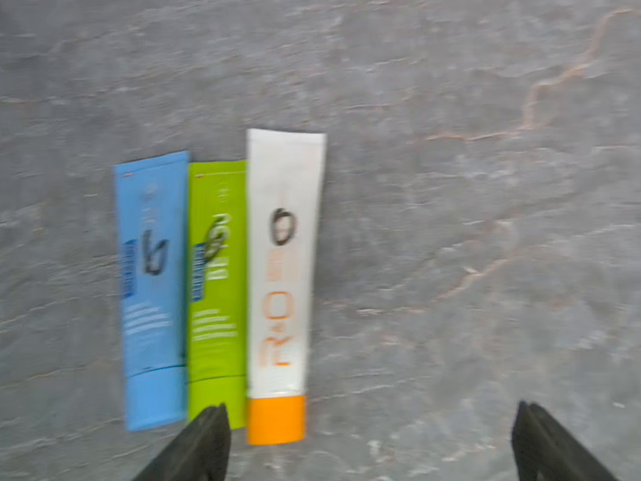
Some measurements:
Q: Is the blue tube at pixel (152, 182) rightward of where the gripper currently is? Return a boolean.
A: false
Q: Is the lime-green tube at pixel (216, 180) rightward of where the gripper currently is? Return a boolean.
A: false
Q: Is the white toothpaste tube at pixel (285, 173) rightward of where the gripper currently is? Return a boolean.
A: false
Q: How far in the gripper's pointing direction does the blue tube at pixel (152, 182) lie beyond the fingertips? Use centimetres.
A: approx. 15.9 cm
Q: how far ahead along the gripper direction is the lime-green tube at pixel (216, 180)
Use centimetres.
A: approx. 16.4 cm
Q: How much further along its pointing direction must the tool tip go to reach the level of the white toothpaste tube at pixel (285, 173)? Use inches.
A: approx. 6.4 in
